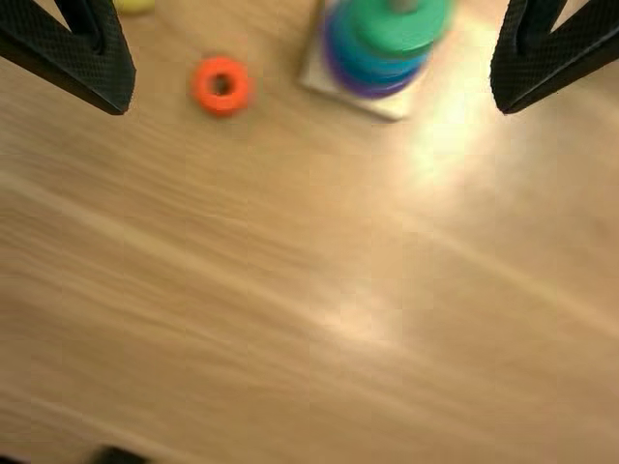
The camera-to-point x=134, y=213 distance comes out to 304 mm.
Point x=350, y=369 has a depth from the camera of 340 mm.
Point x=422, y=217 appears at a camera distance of 323 mm.
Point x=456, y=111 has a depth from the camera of 310 mm.
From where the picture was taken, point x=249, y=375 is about 333 mm away.
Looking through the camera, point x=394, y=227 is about 322 mm away.
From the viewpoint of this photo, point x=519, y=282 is 339 mm away.
